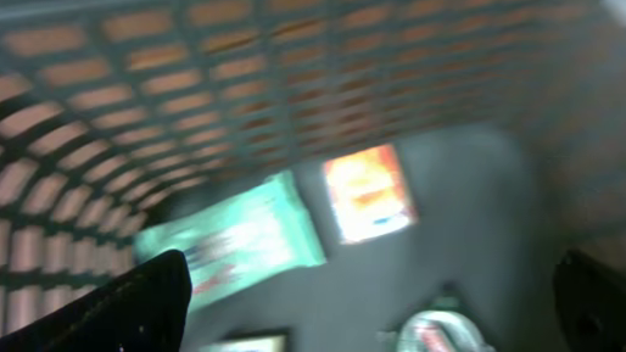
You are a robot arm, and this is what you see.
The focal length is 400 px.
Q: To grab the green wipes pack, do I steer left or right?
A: Left.
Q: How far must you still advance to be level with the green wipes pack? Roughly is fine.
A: 7 inches.
